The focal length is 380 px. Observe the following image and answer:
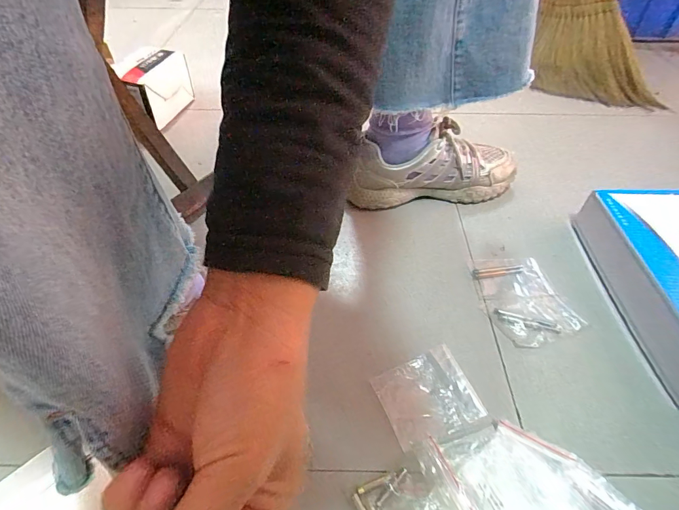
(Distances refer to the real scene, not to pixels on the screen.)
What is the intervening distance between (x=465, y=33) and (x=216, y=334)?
374 mm

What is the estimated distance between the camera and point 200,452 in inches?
5.13

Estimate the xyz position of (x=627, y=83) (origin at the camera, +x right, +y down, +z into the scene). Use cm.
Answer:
(52.8, -31.3, 69.2)

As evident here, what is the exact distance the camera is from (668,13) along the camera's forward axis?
0.925 m

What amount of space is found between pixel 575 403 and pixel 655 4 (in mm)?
1145

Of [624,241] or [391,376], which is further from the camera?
[624,241]

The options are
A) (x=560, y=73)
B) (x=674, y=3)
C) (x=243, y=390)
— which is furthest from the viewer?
(x=674, y=3)

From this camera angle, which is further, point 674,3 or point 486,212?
point 674,3

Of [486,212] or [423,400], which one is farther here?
[486,212]

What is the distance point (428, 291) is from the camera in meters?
0.426

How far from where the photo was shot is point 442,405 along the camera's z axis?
0.336 meters

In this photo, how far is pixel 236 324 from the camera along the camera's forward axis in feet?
0.460

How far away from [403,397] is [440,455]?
0.059 metres

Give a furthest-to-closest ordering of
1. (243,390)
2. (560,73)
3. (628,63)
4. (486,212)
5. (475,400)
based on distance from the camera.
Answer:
(560,73) > (628,63) > (486,212) > (475,400) > (243,390)

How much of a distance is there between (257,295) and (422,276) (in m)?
0.326

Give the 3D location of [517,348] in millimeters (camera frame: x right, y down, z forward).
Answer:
(179, 94, 379)

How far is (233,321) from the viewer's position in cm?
14.2

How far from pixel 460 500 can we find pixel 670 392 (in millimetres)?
234

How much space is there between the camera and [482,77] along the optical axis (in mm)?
398

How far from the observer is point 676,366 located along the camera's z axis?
341 millimetres

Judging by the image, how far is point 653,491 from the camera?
1.205 feet

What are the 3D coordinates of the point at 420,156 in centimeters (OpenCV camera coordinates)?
(10.0, -12.0, 46.4)

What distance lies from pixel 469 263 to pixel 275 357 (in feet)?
1.197
